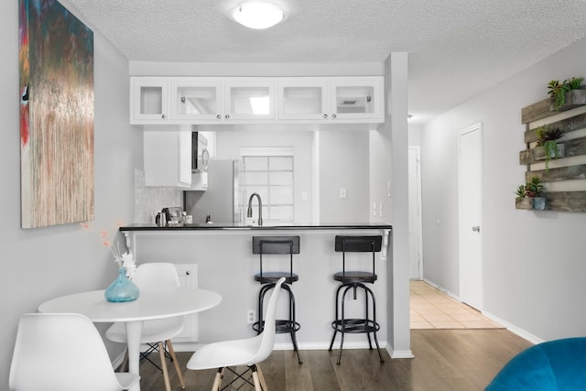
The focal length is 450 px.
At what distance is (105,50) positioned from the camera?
3285mm

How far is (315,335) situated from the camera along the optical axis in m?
3.84

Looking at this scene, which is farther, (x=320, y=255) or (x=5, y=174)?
(x=320, y=255)

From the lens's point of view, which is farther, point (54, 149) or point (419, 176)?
point (419, 176)

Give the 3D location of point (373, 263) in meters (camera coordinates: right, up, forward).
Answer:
(0.67, -0.57, 3.79)

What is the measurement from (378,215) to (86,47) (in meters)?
3.25

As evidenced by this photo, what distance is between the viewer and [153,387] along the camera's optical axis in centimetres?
302

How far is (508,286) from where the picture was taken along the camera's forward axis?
443cm

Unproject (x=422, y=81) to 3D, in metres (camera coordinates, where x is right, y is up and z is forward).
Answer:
(1.29, 1.14, 4.52)

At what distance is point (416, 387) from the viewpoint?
3.02m

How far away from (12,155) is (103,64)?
52.2 inches

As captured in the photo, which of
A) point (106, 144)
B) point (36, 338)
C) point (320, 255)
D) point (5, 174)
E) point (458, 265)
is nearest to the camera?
point (36, 338)

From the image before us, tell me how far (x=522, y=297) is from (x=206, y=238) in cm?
292

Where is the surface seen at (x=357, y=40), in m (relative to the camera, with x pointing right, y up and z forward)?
(0.48, 1.15, 3.37)

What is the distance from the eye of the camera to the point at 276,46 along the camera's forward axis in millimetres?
3461

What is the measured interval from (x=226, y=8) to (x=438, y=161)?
4.42 m

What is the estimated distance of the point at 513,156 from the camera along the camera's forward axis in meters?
4.35

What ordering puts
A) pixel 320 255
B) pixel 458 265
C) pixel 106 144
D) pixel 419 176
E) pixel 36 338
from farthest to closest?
pixel 419 176, pixel 458 265, pixel 320 255, pixel 106 144, pixel 36 338

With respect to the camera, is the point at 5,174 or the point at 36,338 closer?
the point at 36,338

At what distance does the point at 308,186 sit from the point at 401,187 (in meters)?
3.33

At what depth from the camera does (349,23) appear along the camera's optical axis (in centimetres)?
305

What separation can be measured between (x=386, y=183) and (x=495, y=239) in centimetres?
163

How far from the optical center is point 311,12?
2869 mm
